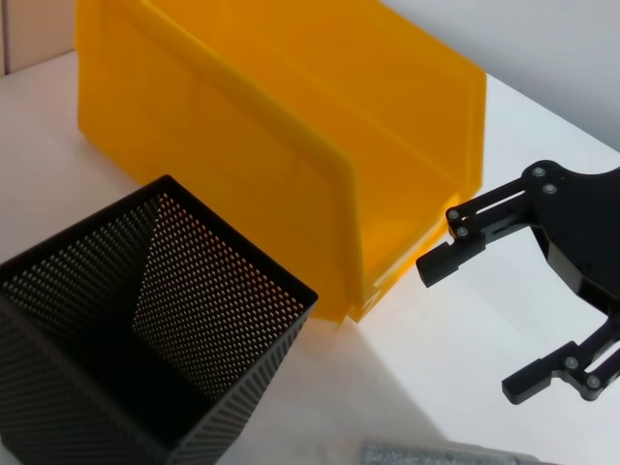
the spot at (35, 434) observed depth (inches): 8
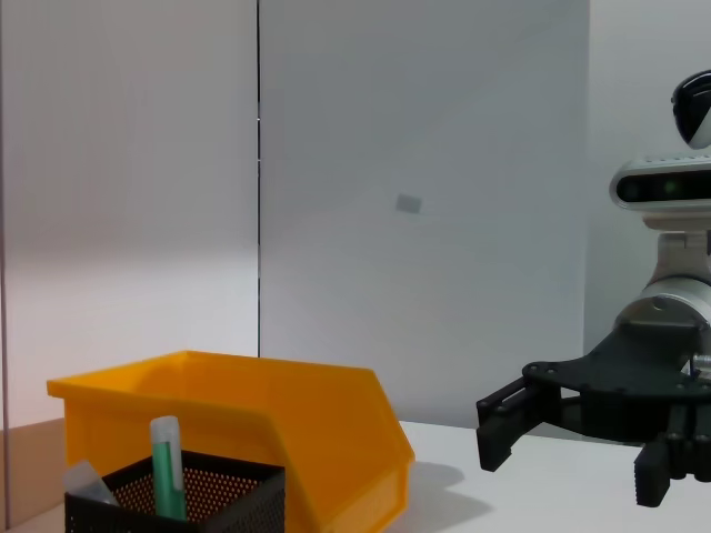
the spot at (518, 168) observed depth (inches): 31
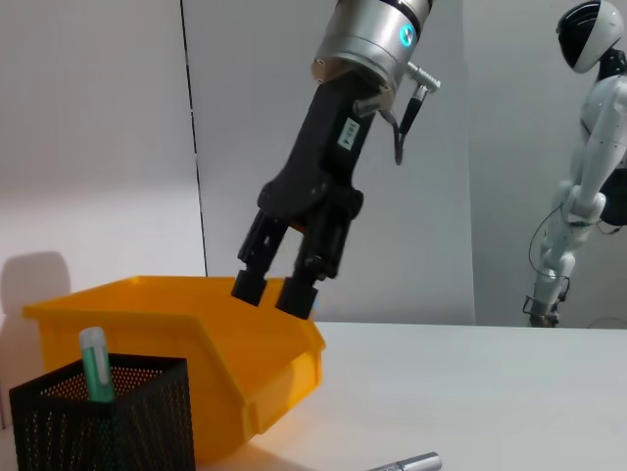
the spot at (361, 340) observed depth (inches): 29
